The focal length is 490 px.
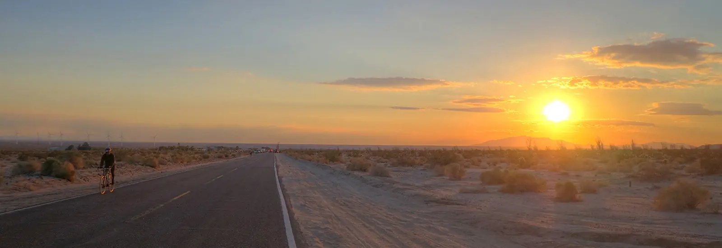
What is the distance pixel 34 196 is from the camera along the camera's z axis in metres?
17.7

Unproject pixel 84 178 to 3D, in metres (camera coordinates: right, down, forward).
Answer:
(-15.71, 3.09, 27.83)

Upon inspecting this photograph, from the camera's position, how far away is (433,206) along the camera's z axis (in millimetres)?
16391

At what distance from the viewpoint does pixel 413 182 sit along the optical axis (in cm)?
2683

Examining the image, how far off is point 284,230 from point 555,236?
600 centimetres

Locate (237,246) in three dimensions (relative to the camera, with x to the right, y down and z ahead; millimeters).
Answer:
(-2229, 2221, 8859)

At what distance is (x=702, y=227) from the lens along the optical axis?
1131 cm

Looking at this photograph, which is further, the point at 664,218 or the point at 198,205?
the point at 198,205

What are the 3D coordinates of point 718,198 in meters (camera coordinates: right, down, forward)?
(11.95, 2.50, 16.39)

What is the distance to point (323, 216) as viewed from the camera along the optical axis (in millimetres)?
14016

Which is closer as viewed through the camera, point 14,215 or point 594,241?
point 594,241

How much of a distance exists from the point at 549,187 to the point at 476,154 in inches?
1788

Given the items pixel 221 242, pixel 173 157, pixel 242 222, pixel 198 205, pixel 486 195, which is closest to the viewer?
pixel 221 242

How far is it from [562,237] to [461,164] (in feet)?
86.8

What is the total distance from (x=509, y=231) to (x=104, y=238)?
8.68 meters

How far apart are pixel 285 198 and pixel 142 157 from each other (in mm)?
38222

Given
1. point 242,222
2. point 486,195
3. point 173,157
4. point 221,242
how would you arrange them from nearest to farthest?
1. point 221,242
2. point 242,222
3. point 486,195
4. point 173,157

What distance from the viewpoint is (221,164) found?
188 ft

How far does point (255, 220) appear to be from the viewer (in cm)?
1223

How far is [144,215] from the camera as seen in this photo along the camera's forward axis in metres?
12.5

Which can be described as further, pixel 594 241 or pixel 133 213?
pixel 133 213

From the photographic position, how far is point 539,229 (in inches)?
453

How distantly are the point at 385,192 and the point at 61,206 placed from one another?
1250 cm
